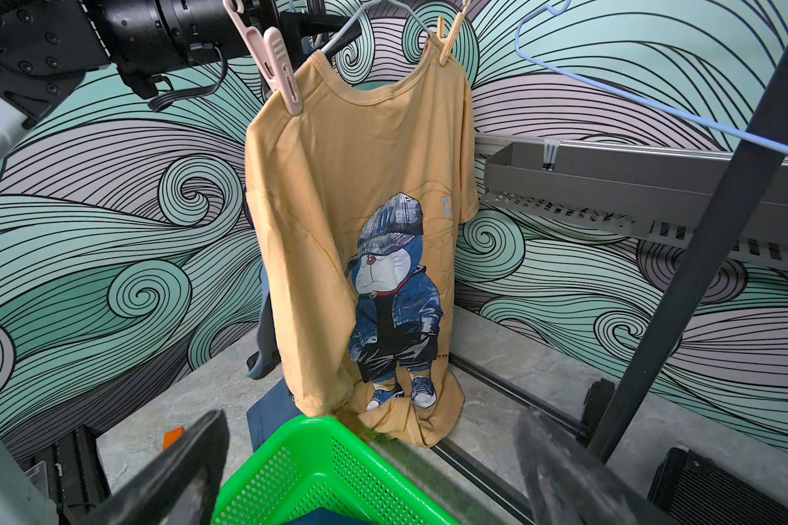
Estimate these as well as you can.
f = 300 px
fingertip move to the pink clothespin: 2.9 inches left, 4.1 inches up and 8.6 inches forward
